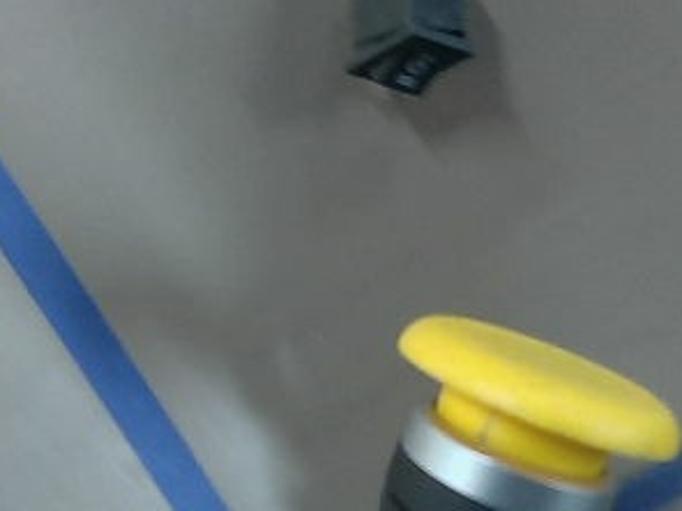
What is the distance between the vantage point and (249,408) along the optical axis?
0.226m

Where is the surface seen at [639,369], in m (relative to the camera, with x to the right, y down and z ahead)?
(0.064, 0.025, 0.230)

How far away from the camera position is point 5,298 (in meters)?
0.222

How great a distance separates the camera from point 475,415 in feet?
0.464

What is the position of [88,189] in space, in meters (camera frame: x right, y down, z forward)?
(-0.052, -0.014, 0.221)

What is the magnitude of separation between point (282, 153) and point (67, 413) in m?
0.071

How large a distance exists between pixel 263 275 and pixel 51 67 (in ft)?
0.198

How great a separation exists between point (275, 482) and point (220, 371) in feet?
0.088

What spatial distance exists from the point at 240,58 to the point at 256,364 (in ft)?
0.210

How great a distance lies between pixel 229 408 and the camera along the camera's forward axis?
8.91 inches

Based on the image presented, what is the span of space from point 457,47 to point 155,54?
6.3 cm

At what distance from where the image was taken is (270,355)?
226mm

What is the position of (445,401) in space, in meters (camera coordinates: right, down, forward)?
(0.014, 0.020, 0.146)

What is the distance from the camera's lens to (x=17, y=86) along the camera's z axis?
0.715 feet

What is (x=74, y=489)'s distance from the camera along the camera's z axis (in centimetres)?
22.6

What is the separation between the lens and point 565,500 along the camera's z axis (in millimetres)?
137

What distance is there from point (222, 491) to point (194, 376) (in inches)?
1.01

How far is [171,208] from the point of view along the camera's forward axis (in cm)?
22.2
